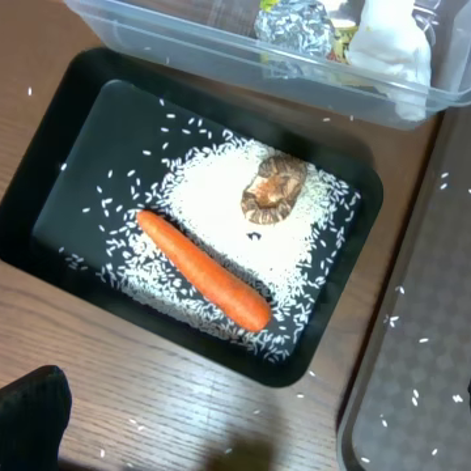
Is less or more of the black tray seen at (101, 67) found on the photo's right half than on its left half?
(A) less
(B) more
(A)
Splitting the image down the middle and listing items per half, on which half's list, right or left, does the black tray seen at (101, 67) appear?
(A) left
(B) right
(A)
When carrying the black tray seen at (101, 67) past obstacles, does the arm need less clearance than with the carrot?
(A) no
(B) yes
(A)
